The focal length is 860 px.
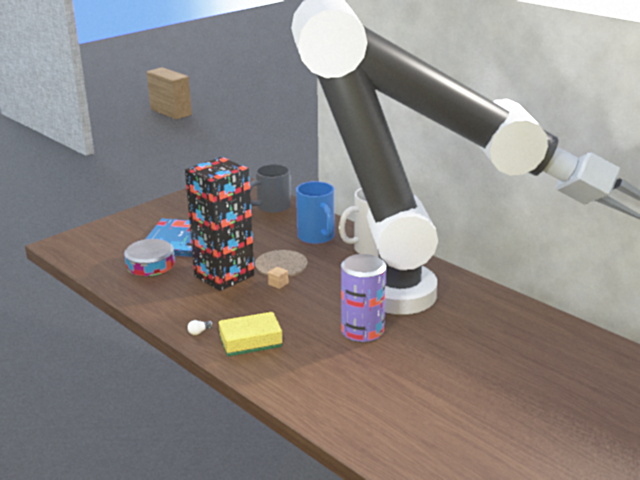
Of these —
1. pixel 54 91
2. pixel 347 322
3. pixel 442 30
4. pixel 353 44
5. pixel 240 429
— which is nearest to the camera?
pixel 353 44

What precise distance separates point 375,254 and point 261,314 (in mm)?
305

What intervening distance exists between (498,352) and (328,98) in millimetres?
452

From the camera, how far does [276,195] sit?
1.708 meters

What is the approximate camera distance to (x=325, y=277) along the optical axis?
4.895 ft

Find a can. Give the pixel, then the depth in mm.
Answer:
(363,297), 1273 mm

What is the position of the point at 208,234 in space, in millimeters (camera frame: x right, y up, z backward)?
(-183, 9, -1419)

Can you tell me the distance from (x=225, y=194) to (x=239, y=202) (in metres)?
0.036

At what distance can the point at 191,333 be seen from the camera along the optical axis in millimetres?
1330

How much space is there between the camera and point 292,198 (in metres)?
1.783

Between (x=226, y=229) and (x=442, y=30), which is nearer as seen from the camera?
(x=226, y=229)

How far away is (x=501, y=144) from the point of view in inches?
53.33

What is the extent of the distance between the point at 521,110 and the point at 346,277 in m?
0.408

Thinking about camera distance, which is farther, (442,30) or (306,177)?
(306,177)

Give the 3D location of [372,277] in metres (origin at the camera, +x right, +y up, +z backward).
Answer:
(0.077, -0.055, -1.260)

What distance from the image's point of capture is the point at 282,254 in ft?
5.116

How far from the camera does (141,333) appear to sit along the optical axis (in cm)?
137.5

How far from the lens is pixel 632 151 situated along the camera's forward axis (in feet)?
4.943
